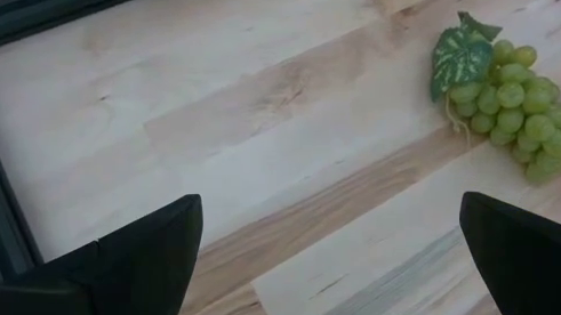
Prompt: What's the depth of the spot at (143,81) in this frame in cm?
Response: 27.3

Prompt: What's the depth of the spot at (557,127) in this frame in cm?
Response: 25.7

Prompt: What's the depth of the spot at (63,220) in this frame in cm?
Response: 24.7

